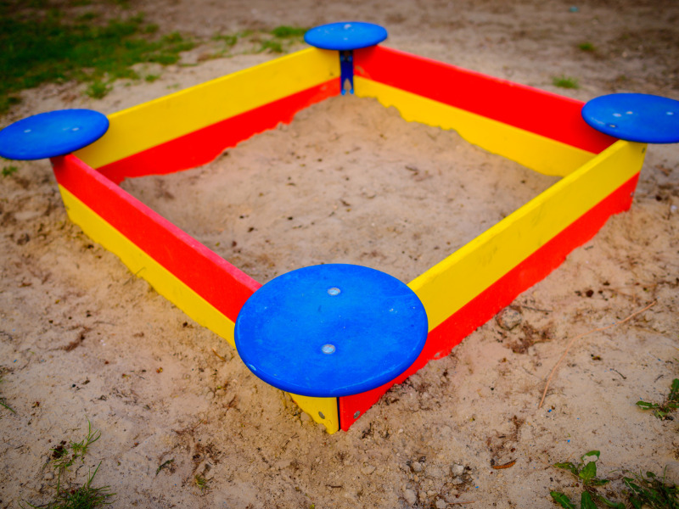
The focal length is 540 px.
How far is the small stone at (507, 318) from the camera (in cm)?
260.0
